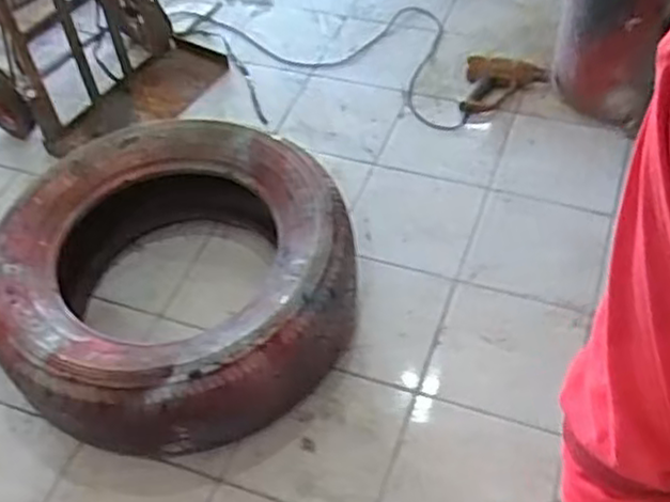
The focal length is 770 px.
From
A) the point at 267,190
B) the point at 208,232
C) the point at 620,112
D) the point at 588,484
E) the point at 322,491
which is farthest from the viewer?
the point at 620,112

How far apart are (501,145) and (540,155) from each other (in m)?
0.100

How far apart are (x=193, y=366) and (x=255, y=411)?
18.2 cm

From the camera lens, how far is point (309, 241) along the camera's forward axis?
147.2 cm

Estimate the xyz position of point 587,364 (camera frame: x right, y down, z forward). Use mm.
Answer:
(138, 62, 421)

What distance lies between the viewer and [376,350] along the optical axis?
1588 millimetres

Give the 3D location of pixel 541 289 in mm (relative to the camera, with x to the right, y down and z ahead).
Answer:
(448, 85, 1668)

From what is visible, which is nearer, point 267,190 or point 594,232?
point 267,190

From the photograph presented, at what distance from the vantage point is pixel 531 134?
2009mm

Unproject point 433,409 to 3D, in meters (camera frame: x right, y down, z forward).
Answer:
(0.192, 0.310, 1.500)

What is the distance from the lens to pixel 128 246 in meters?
1.739

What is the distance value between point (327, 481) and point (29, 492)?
21.67 inches

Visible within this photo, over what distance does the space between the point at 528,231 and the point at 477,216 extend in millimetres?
122

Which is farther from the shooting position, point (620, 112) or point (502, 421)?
point (620, 112)

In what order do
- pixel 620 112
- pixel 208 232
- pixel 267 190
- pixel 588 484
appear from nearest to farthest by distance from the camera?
pixel 588 484 < pixel 267 190 < pixel 208 232 < pixel 620 112

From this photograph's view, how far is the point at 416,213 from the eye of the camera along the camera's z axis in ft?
5.929

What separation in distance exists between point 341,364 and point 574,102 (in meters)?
0.921

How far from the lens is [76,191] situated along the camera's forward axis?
161.2cm

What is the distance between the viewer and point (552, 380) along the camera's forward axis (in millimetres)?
1515

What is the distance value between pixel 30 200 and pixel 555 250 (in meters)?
1.128

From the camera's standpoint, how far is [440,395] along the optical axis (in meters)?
1.518

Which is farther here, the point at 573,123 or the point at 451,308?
the point at 573,123

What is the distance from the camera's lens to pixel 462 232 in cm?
174.8
